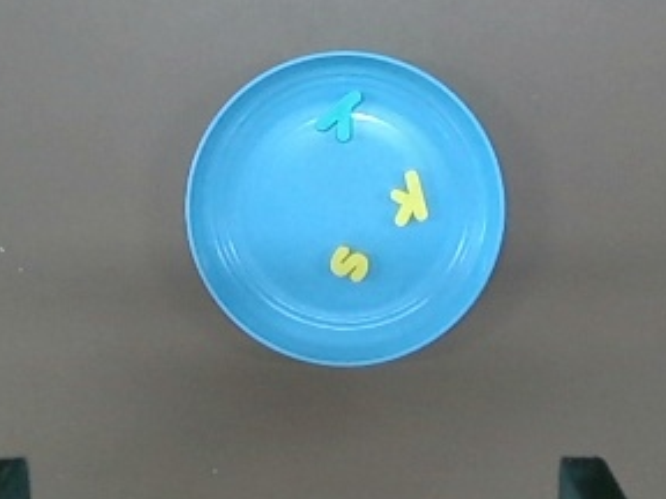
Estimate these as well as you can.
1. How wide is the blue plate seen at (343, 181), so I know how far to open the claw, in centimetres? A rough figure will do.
roughly 20 centimetres
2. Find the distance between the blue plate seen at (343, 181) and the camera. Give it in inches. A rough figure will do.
roughly 23 inches
